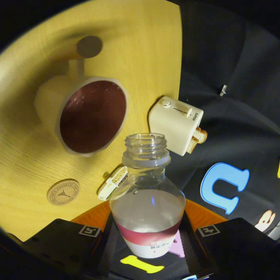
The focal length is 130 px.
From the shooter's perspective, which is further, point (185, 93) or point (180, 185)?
point (185, 93)

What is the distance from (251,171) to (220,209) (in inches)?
13.54

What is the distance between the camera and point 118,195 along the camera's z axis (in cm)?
9.7

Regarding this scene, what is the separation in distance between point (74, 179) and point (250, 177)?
2.903 feet

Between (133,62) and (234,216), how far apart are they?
89.4 centimetres

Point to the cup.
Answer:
(84, 112)

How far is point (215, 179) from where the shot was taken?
579 millimetres

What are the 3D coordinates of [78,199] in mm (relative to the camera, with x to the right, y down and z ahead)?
(-177, 189, 292)

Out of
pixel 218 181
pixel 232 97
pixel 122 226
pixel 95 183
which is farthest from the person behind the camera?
pixel 232 97

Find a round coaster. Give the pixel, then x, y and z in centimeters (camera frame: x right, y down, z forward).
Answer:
(62, 192), at (-17.4, 12.8, 22.1)

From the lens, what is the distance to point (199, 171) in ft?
2.047

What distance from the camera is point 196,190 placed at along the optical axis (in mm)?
569

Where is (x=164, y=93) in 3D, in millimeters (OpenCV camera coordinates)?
(91, -208, 458)

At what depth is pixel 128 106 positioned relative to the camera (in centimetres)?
32.1

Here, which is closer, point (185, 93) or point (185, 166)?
point (185, 166)

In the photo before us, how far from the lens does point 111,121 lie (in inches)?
5.56

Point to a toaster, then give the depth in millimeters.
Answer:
(175,124), 360 millimeters

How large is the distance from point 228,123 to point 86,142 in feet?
3.026

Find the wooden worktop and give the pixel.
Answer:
(15, 128)

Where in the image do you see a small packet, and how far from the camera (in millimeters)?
[113,183], 391 millimeters

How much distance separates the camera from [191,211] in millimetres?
93

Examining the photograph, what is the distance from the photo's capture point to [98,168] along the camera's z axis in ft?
1.065

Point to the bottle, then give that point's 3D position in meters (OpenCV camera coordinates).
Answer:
(148,199), at (0.005, 0.050, 0.085)
